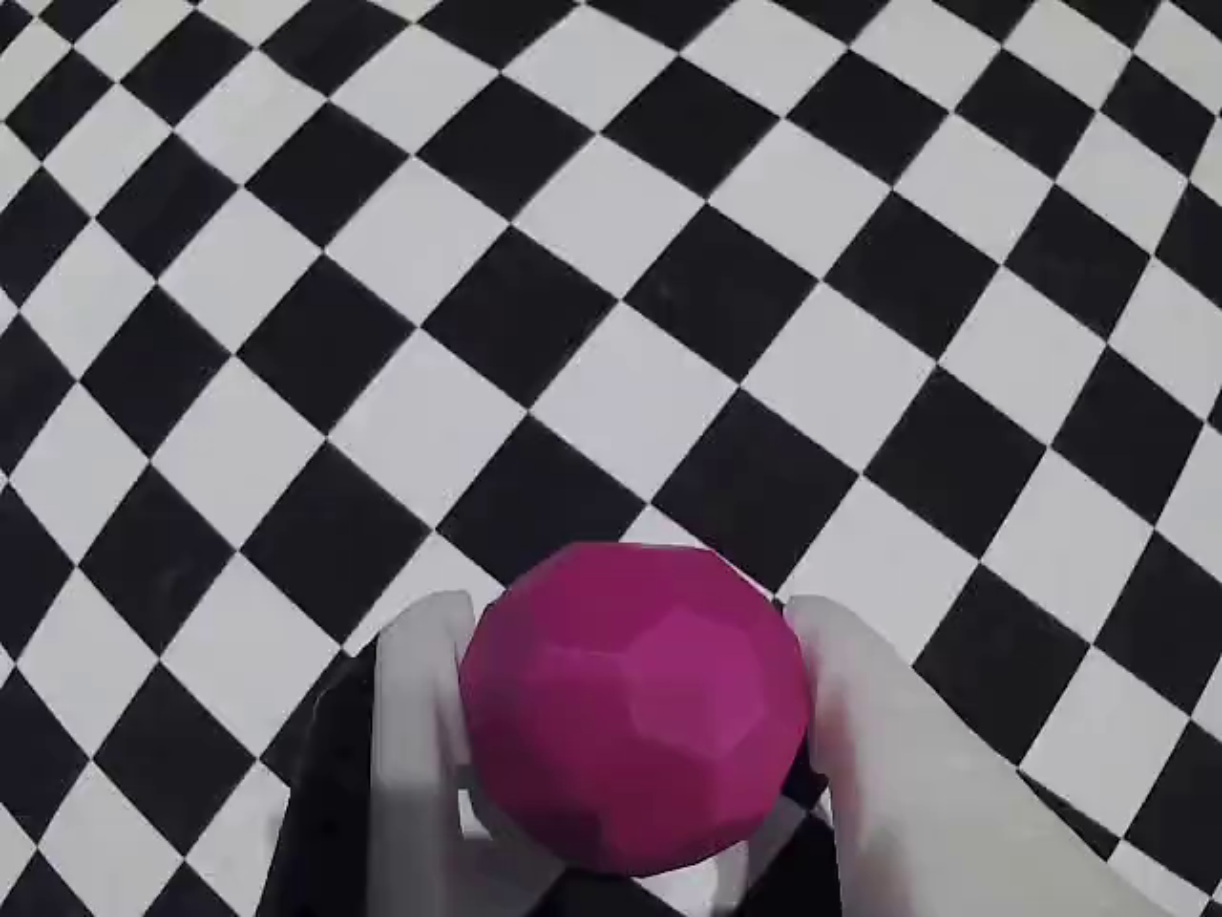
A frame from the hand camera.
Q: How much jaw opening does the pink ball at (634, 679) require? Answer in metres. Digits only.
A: 0.035
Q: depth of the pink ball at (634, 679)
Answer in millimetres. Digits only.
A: 95
